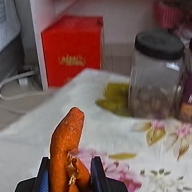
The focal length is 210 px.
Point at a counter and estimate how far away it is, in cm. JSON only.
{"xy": [143, 177], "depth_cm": 31.3}
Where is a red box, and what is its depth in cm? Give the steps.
Pixel: (72, 51)
Edge pixels: (43, 51), (102, 51)
Apparent size = 102 − 43 = 59 px
Real size ≈ 26.9 cm
Depth = focal length × real size ÷ apparent size = 210 × 26.9 ÷ 59 = 95.7 cm
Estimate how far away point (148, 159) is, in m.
0.343
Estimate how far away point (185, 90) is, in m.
0.362
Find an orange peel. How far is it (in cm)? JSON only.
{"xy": [68, 177], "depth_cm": 10.0}
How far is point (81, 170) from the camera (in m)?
0.099
